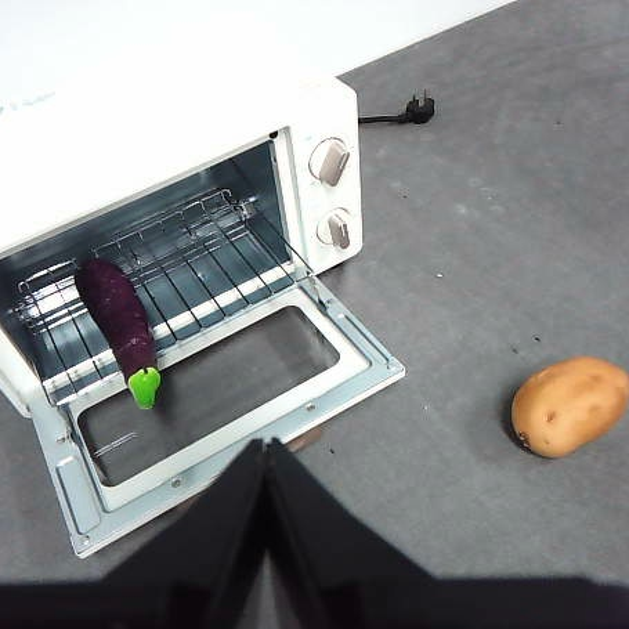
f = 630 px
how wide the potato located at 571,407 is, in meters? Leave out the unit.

0.062

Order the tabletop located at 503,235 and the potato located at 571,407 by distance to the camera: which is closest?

potato

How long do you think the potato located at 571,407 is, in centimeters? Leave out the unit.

9.4

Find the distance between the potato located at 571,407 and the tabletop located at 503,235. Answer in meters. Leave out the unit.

0.253

